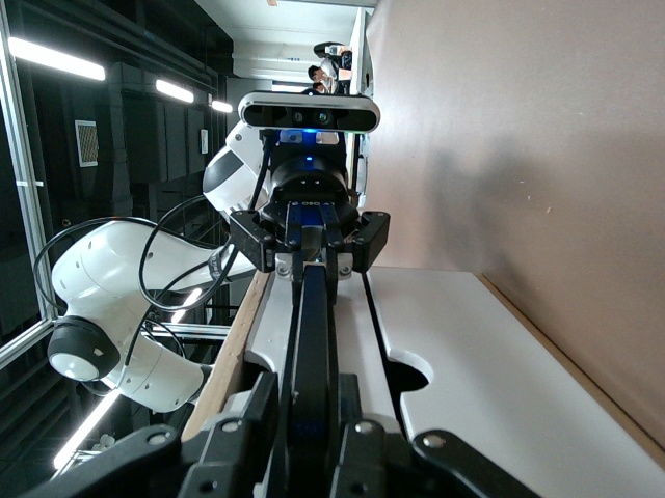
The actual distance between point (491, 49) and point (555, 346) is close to 0.278 meters.
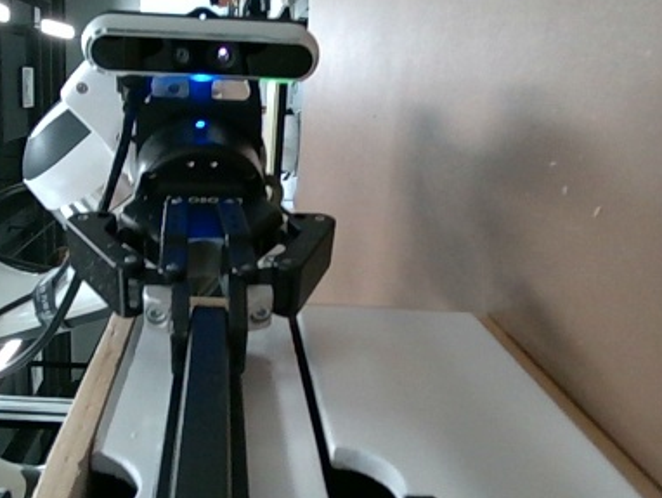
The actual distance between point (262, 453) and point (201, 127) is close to 0.172 meters.
